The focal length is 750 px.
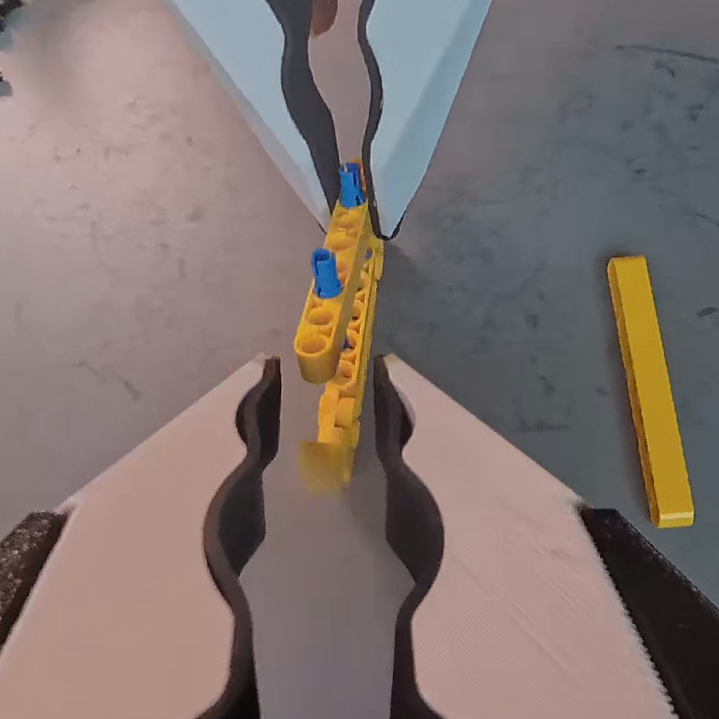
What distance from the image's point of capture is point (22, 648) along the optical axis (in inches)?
2.86

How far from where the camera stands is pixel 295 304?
21.2cm

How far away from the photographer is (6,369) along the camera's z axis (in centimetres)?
21.1

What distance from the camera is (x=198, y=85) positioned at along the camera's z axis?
24.3 centimetres

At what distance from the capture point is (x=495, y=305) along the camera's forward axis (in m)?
0.208

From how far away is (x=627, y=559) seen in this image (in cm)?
8.7

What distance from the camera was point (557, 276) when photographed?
210 mm
